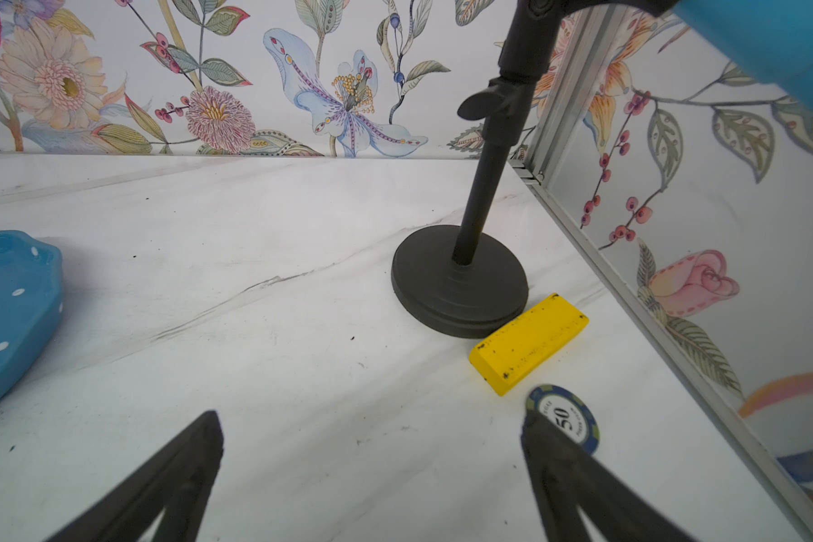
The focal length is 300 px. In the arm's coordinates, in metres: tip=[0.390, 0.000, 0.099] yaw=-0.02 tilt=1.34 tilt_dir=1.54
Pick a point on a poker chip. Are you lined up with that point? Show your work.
Poker chip: pixel (551, 400)
Where the gripper would land, going straight down: (365, 514)
Offset right in the image ~ 0.116 m
Offset up in the image ~ 0.055 m
Image right, in the arm's axes = (cos(yaw), sin(yaw)) = (cos(-0.02), sin(-0.02)) = (1.000, -0.020)
Image up, in the arm's axes = (-sin(yaw), cos(yaw)) = (0.020, 1.000)
Move = offset right * image right + offset up * image up = 0.116 * (1.000, -0.020) + 0.055 * (0.020, 1.000) = (0.117, 0.053) m
Goal = tip + move = (0.390, 0.000) + (0.117, 0.053) = (0.507, 0.053) m
Length of the move = sqrt(0.117**2 + 0.053**2) = 0.128 m
Lined up (within 0.02 m)? 0.128 >= 0.02, so no
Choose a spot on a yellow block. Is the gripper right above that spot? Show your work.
Yellow block: pixel (539, 332)
Where the gripper would land, going straight down: (365, 514)
Offset right in the image ~ 0.118 m
Offset up in the image ~ 0.093 m
Image right, in the arm's axes = (cos(yaw), sin(yaw)) = (cos(-0.02), sin(-0.02)) = (1.000, -0.020)
Image up, in the arm's axes = (-sin(yaw), cos(yaw)) = (0.020, 1.000)
Move = offset right * image right + offset up * image up = 0.118 * (1.000, -0.020) + 0.093 * (0.020, 1.000) = (0.120, 0.091) m
Goal = tip + move = (0.390, 0.000) + (0.120, 0.091) = (0.510, 0.091) m
Length of the move = sqrt(0.120**2 + 0.091**2) = 0.151 m
Lined up (within 0.02 m)? 0.151 >= 0.02, so no
